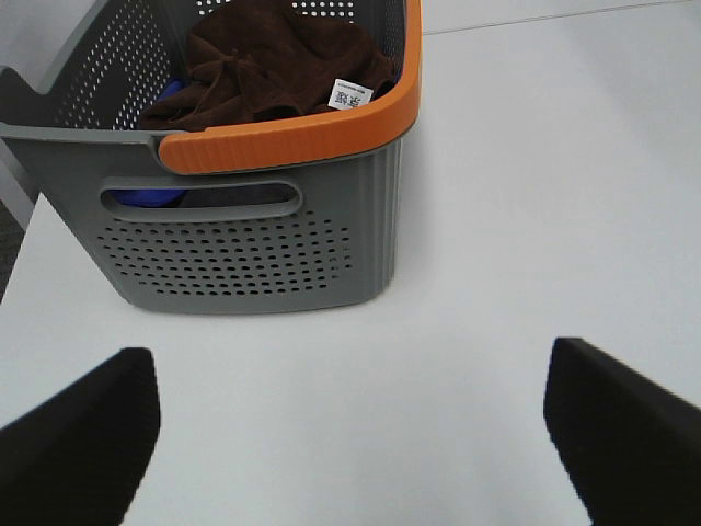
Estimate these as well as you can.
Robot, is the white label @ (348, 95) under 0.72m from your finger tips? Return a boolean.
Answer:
True
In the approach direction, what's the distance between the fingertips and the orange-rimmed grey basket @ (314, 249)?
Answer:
24.2cm.
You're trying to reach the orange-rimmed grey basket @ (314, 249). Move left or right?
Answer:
Left.
